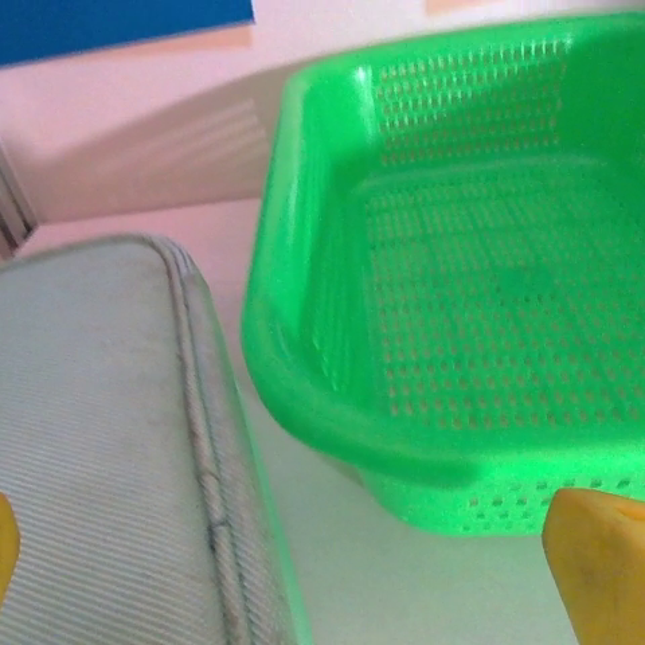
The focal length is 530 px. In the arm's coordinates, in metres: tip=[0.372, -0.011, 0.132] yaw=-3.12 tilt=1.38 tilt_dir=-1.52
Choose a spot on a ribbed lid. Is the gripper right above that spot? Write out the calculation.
Ribbed lid: at (14, 403)
Spot straight below the gripper: (300, 604)
Gap right in the image: about -0.091 m
Gap up in the image: about 0.067 m
Image right, in the arm's axes = (cos(yaw), sin(yaw)) = (cos(-3.12), sin(-3.12)) = (-1.000, -0.022)
Image up, in the arm's axes = (-sin(yaw), cos(yaw)) = (0.022, -1.000)
Move = gap right * image right + gap up * image up = -0.091 * (-1.000, -0.022) + 0.067 * (0.022, -1.000) = (0.092, -0.065) m
New position = tip + move = (0.372, -0.011) + (0.092, -0.065) = (0.464, -0.076) m
Length of the move = sqrt(0.092^2 + (-0.065)^2) = 0.113 m
Lined up (within 0.02 m)? 0.113 >= 0.02, so no
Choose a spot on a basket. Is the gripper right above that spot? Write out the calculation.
Basket: at (484, 269)
Spot straight below the gripper: (300, 604)
Gap right in the image: about 0.113 m
Gap up in the image: about 0.220 m
Image right, in the arm's axes = (cos(yaw), sin(yaw)) = (cos(-3.12), sin(-3.12)) = (-1.000, -0.022)
Image up, in the arm's axes = (-sin(yaw), cos(yaw)) = (0.022, -1.000)
Move = gap right * image right + gap up * image up = 0.113 * (-1.000, -0.022) + 0.220 * (0.022, -1.000) = (-0.108, -0.222) m
New position = tip + move = (0.372, -0.011) + (-0.108, -0.222) = (0.264, -0.233) m
Length of the move = sqrt((-0.108)^2 + (-0.222)^2) = 0.247 m
Lined up (within 0.02 m)? 0.247 >= 0.02, so no
